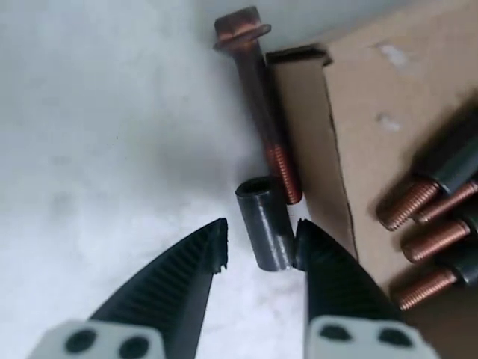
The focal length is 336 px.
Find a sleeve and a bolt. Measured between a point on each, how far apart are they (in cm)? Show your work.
Sleeve: at (268, 225), depth ~ 12.7 cm
Bolt: at (257, 98), depth ~ 12.1 cm
Offset in the image plane ~ 4.7 cm
Depth offset = 12.7 - 12.1 = 0.6 cm
Distance = sqrt(offset in the image plane**2 + depth offset**2) = sqrt(4.7**2 + 0.6**2) = 4.7 cm
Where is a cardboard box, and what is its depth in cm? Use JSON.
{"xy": [388, 90], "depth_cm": 14.1}
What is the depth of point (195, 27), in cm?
11.8
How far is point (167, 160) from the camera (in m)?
0.126
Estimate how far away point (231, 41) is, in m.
0.111
